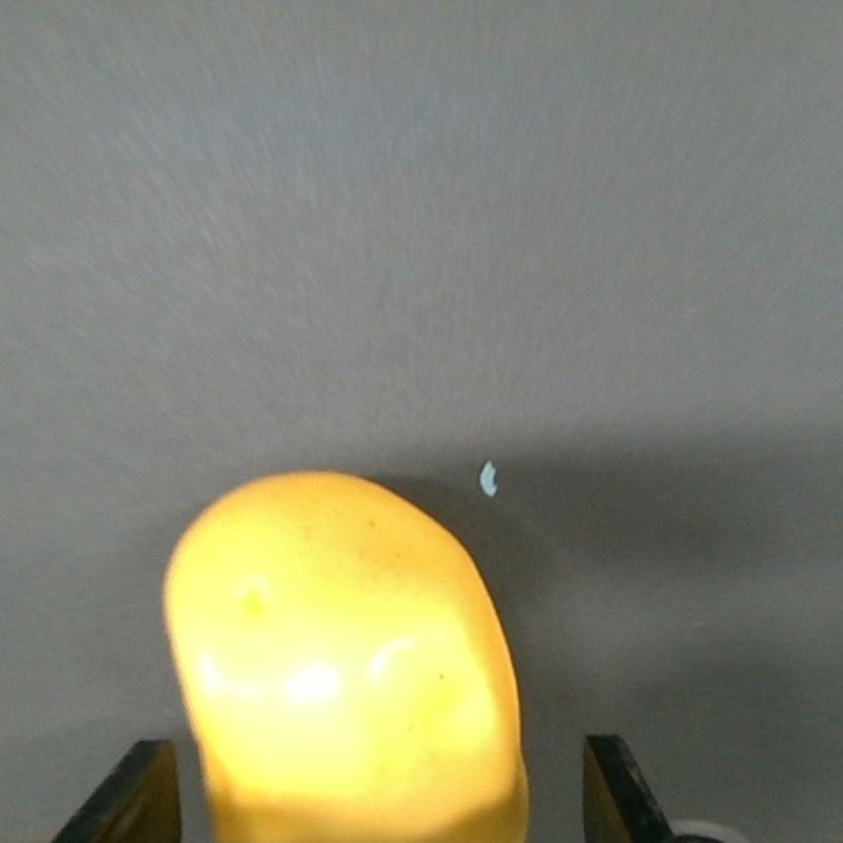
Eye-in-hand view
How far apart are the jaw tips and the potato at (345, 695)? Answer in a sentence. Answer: The straight-line distance between the gripper tips and the potato at (345, 695) is 0.049m.
